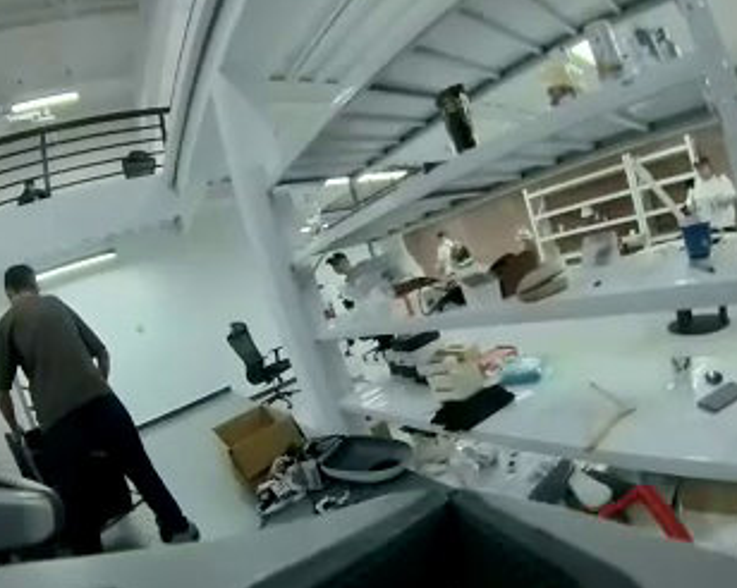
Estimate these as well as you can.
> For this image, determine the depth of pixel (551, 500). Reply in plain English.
111 cm.
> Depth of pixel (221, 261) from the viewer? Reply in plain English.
Somewhere near 562 cm.
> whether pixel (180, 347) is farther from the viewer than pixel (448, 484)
yep
